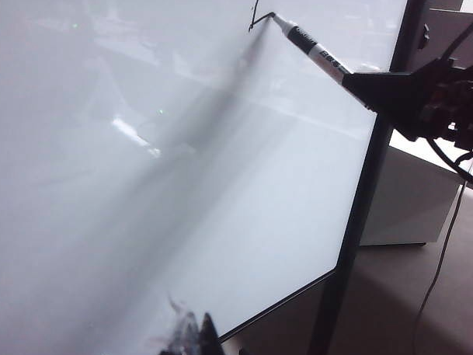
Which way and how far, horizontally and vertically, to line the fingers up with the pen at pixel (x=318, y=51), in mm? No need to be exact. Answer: 85 mm to the right, then 30 mm up.
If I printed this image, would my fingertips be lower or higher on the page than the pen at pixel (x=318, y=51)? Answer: Lower.
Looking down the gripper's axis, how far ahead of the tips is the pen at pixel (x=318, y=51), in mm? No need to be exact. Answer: Approx. 275 mm.
